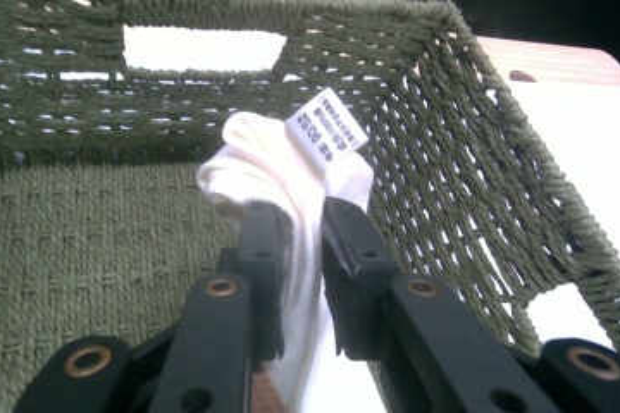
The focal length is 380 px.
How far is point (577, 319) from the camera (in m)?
0.281
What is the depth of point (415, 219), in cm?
22.9
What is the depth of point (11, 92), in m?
0.176
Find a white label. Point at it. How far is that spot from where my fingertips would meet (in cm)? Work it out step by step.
Where the fingertips would meet: pixel (295, 231), depth ~ 11.4 cm
White label: pixel (326, 123), depth ~ 10.8 cm
Forward = object depth - fingertip depth = 10.8 - 11.4 = -0.6 cm
Right of the fingertips ~ 0.9 cm
Down from the fingertips ~ -3.2 cm
Distance = sqrt(forward**2 + right**2 + down**2) = sqrt((-0.6)**2 + 0.9**2 + (-3.2)**2) = 3.4 cm
